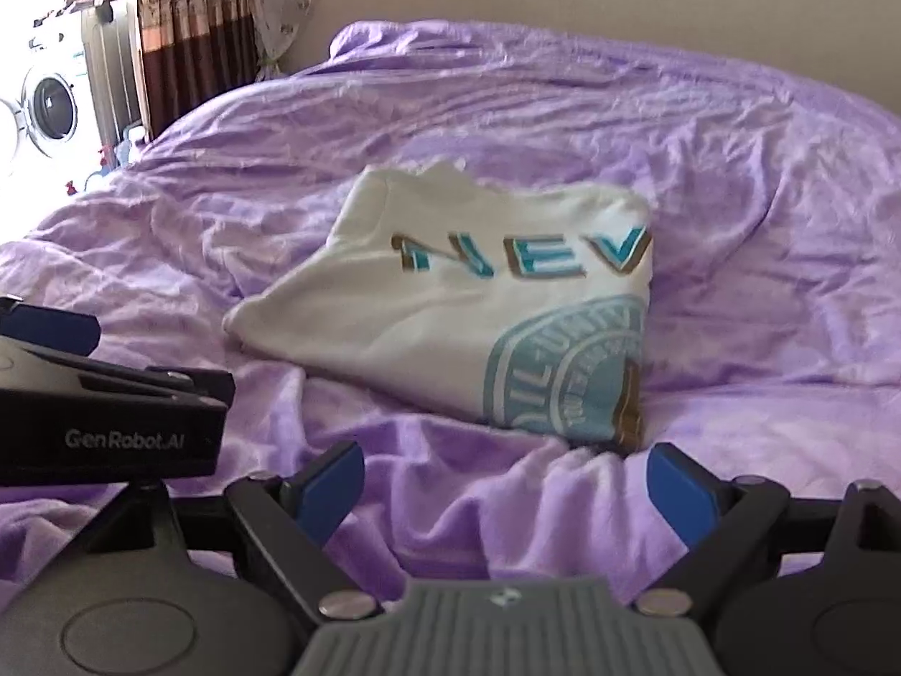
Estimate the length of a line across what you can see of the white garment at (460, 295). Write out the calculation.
Physical size ≈ 23.3 cm
Endpoints: (291, 272), (642, 321)
Size in pixels = sqrt((642 - 291)^2 + (321 - 272)^2) = 354 px
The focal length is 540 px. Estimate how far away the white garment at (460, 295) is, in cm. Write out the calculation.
Distance = focal length * physical size / size in pixels = 540 * 23.3 / 354 = 35.5 cm
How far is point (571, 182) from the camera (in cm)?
58.8
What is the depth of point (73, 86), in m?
1.464
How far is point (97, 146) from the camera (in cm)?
160.6
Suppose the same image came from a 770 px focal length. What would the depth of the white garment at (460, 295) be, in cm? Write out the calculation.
Distance = focal length * physical size / size in pixels = 770 * 23.3 / 354 = 50.7 cm
